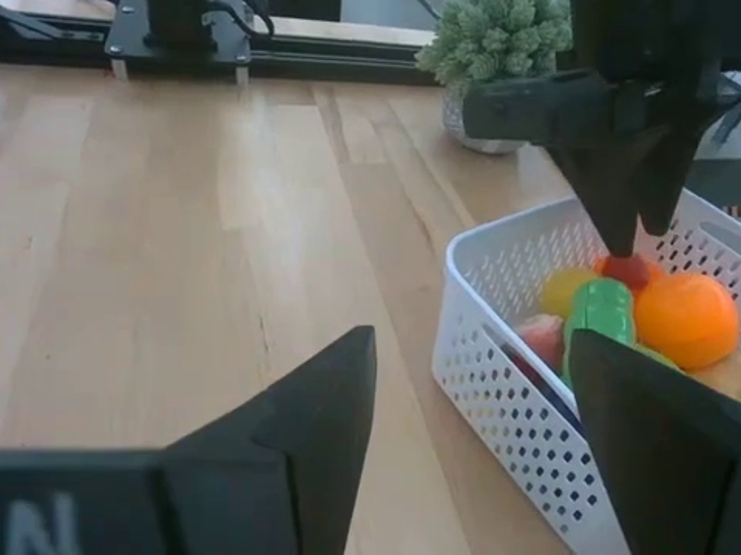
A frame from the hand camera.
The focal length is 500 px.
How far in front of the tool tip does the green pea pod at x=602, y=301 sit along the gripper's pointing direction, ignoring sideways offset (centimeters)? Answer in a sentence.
Ignoring sideways offset, the green pea pod at x=602, y=301 is ahead of the fingertips along the gripper's pointing direction by 12.4cm.

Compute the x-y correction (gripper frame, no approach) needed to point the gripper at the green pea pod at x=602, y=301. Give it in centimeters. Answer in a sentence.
Aligning the claw with the green pea pod at x=602, y=301 in gripper coordinates takes 7.5cm to the right and 4.1cm down.

